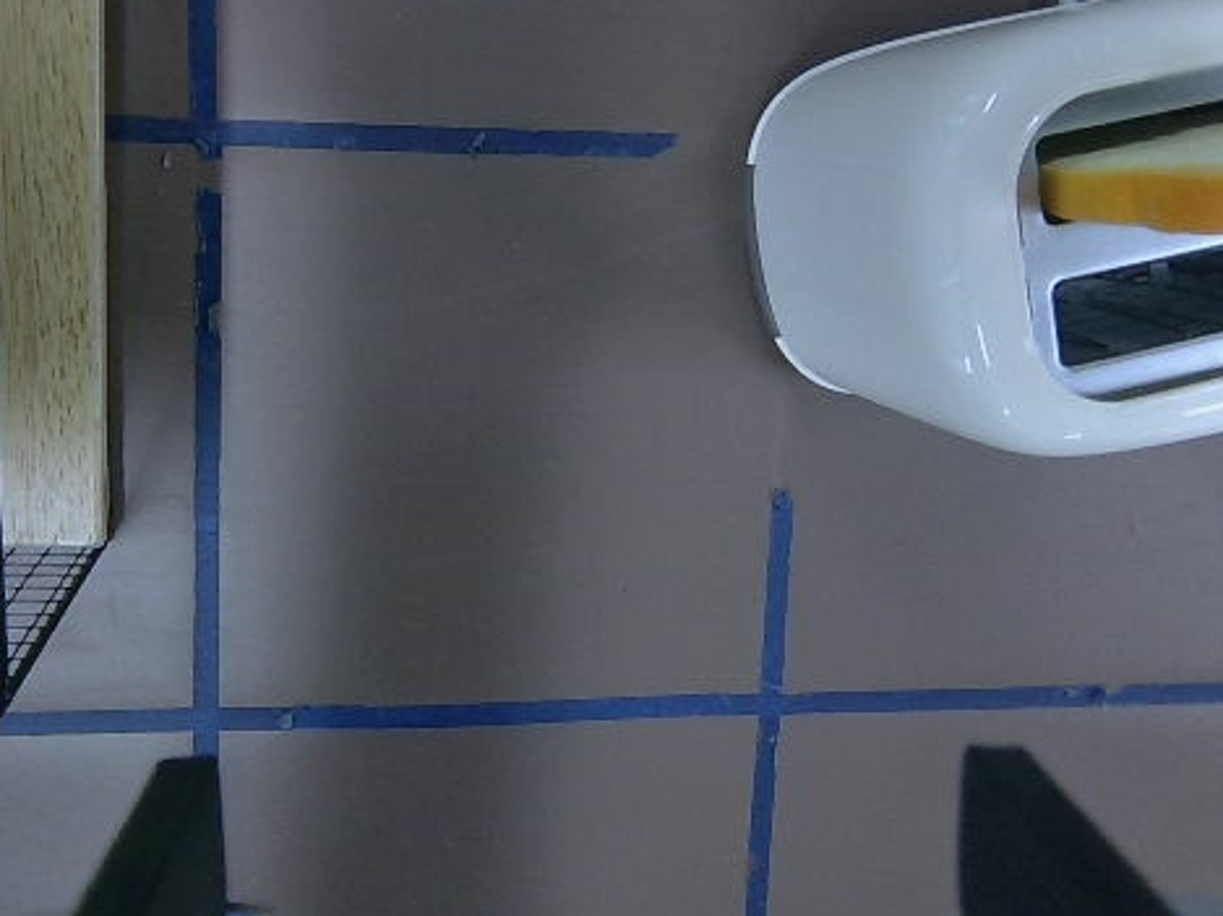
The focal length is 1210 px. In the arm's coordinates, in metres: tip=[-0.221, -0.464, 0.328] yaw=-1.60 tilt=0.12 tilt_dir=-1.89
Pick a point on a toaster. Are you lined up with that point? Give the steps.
Toaster: pixel (924, 288)
Going straight down, the gripper lands at: (421, 376)
Error right in the picture ≈ 0.139 m
Error up in the picture ≈ 0.045 m
Picture right, in the arm's axes = (cos(yaw), sin(yaw)) = (cos(-1.60), sin(-1.60)) = (-0.029, -1.000)
Picture up, in the arm's axes = (-sin(yaw), cos(yaw)) = (1.000, -0.029)
Move = error right × picture right + error up × picture up = 0.139 × (-0.029, -1.000) + 0.045 × (1.000, -0.029) = (0.041, -0.140) m
Goal = tip + move = (-0.221, -0.464) + (0.041, -0.140) = (-0.180, -0.604) m
Distance to move = √(0.041² + (-0.140)²) = 0.146 m
Lined up (within 0.02 m)? 0.146 ≥ 0.02, so no
